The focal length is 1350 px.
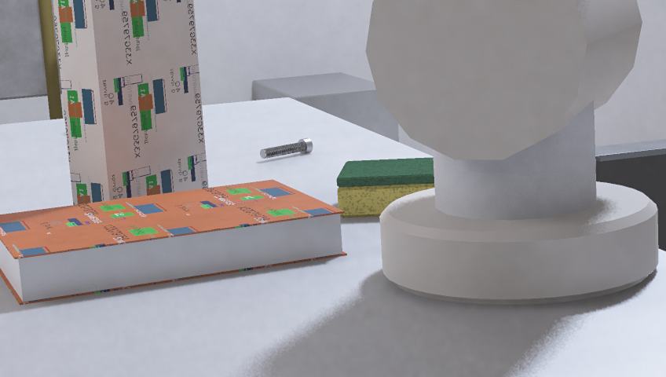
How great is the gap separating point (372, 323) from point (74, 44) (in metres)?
0.31

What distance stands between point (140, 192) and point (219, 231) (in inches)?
5.61

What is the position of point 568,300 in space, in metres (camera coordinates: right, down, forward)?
(0.109, 0.052, 0.628)

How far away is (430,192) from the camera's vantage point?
72.7cm

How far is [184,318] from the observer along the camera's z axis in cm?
64.1

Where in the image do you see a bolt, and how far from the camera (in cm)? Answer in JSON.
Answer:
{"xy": [288, 149], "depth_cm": 108.8}

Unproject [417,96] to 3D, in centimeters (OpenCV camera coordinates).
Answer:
(4.0, -4.3, 63.4)

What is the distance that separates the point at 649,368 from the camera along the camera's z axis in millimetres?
528

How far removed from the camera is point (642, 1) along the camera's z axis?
501.8cm

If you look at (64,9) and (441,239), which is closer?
(441,239)

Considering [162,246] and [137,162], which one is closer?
[162,246]

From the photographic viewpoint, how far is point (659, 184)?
215.8cm

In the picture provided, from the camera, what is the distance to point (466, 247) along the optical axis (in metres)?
0.63

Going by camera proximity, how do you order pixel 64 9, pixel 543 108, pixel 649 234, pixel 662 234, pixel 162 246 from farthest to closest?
pixel 662 234 → pixel 64 9 → pixel 162 246 → pixel 649 234 → pixel 543 108

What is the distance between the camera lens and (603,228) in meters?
0.63

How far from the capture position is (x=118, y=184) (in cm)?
83.1

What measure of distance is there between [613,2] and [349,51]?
4096 millimetres

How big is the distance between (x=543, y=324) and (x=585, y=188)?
0.09m
